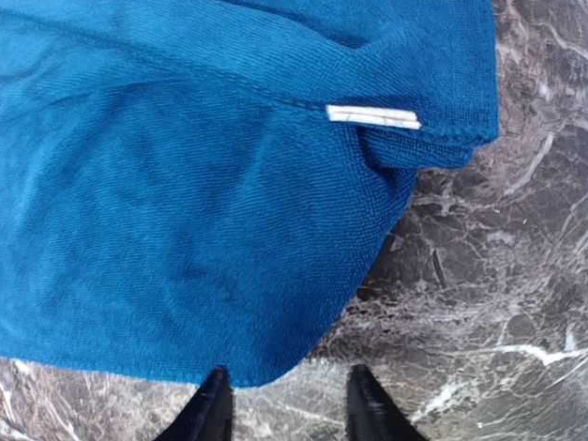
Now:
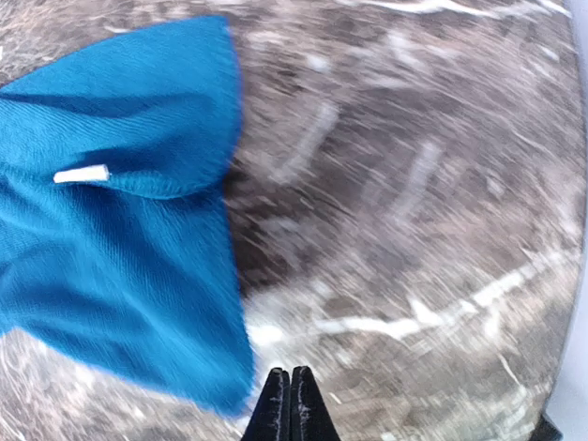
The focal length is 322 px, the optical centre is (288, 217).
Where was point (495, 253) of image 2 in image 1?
out of view
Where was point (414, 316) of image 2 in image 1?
[563, 346]
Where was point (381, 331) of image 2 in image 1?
[538, 357]
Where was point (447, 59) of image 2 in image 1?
out of view
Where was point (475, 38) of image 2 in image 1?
out of view
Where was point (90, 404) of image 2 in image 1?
hidden
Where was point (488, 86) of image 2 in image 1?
out of view
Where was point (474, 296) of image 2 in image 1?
out of view
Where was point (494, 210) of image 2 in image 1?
out of view
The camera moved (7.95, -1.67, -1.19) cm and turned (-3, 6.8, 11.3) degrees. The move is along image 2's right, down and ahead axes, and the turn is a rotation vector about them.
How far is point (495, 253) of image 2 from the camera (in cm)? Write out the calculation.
In image 1: out of view, so can't triangulate
Depth by eye ≈ 15.4 cm
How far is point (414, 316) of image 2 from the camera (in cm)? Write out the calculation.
In image 1: (563, 346)
Lens distortion: too large to triangulate
Depth by eye ≈ 15.3 cm
